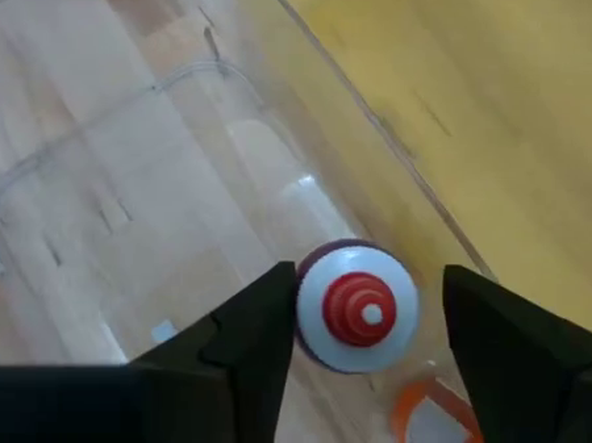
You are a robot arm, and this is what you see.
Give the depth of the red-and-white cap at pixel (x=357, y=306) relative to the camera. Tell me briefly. About 3.5 in.
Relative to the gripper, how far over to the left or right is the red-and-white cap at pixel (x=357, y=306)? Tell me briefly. About 0.2 in left, I think.
